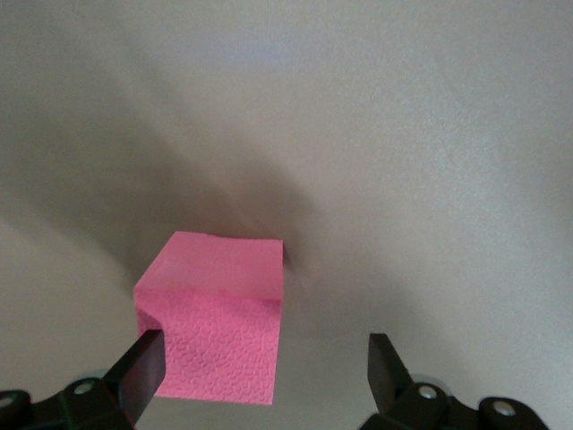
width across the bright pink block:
6cm.
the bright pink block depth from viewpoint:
14cm.
